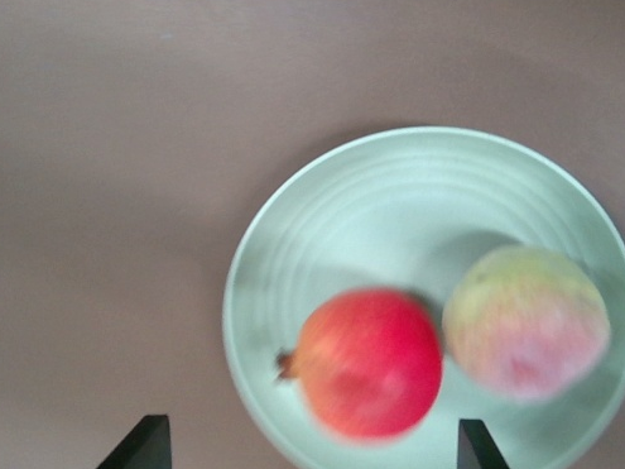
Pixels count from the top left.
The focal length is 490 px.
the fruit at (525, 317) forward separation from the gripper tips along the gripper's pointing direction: 5.6 cm
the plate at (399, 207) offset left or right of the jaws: right by 3.9 cm
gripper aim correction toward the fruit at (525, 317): right by 9.0 cm; up by 2.3 cm
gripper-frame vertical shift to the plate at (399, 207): up by 7.1 cm
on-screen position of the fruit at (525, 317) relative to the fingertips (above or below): above
